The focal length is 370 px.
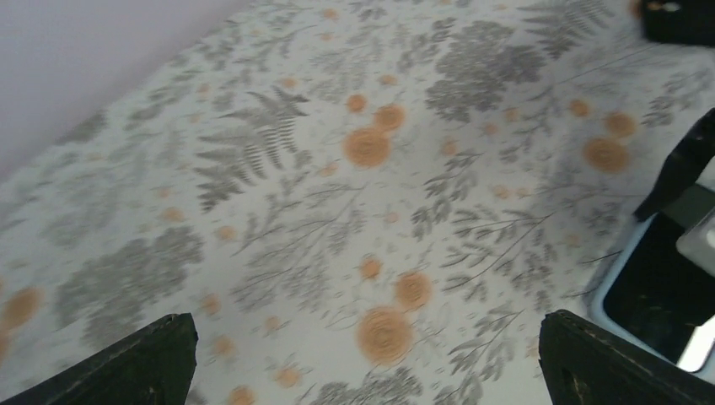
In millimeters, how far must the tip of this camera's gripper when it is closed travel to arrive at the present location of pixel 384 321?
197

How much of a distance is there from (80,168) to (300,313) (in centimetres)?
27.7

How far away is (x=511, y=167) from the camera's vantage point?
334mm

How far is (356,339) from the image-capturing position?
0.914 ft

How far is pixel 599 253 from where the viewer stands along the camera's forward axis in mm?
294

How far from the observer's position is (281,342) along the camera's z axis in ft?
0.923

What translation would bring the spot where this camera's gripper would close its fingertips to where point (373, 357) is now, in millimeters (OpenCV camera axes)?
(9, 82, 177)

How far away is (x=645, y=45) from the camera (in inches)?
15.21

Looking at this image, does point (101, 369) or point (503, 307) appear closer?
point (101, 369)

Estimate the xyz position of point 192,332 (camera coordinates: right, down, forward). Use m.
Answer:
(-0.045, 0.035, 0.097)

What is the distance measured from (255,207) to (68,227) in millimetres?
178

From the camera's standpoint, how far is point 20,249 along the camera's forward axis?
0.332 meters

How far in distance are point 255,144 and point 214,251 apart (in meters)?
0.113

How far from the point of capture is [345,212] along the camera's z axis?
32.5 cm

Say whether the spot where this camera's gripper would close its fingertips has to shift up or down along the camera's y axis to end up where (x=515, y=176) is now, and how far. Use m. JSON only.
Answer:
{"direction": "up", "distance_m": 0.057}

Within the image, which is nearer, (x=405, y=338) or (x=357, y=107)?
(x=405, y=338)

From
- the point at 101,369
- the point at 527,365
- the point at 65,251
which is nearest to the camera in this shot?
the point at 101,369

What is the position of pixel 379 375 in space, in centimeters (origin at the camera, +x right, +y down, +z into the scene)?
(1.5, 12.7, 26.7)

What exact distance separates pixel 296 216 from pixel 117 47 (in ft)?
0.908

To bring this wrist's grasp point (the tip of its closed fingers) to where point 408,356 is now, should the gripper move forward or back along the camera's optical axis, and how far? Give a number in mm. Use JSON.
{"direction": "forward", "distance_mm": 175}

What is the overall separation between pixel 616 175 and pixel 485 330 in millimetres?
187

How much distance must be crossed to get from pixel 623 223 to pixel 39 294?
50.2 centimetres

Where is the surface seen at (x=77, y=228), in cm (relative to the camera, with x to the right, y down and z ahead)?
(-26.4, 2.5, 33.8)

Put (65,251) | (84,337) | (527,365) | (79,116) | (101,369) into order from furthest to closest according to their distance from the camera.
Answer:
(79,116), (65,251), (84,337), (527,365), (101,369)

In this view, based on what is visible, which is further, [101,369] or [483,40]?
[483,40]

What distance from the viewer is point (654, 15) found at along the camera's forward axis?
40.0 centimetres

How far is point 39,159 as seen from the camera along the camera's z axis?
376 mm
